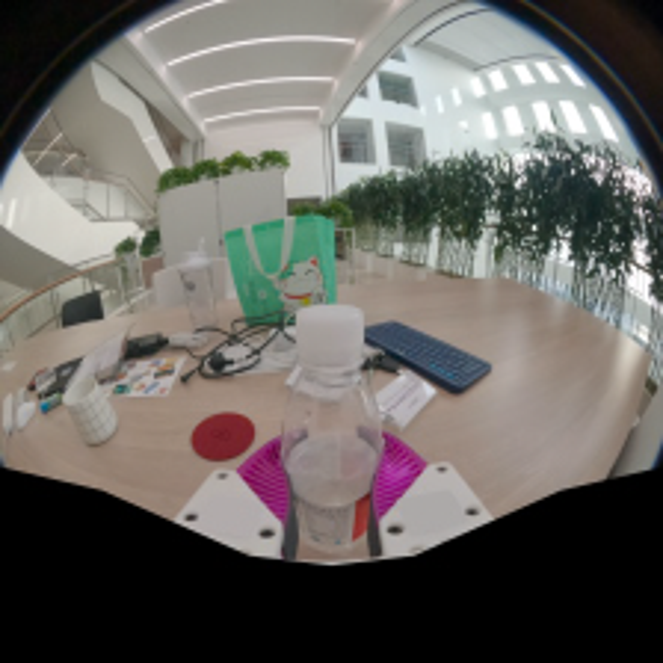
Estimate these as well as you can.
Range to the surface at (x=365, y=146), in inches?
Roughly 211.4 inches from the viewpoint.
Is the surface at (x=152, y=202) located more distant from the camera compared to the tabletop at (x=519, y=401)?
yes
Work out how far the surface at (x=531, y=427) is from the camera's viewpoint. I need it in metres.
0.246 metres.
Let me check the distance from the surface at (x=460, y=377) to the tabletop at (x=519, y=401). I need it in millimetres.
Close to 108 millimetres.
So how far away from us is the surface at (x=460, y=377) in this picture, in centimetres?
Maybe 36.4 centimetres.
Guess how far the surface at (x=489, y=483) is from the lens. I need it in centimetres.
19.1 centimetres or so.
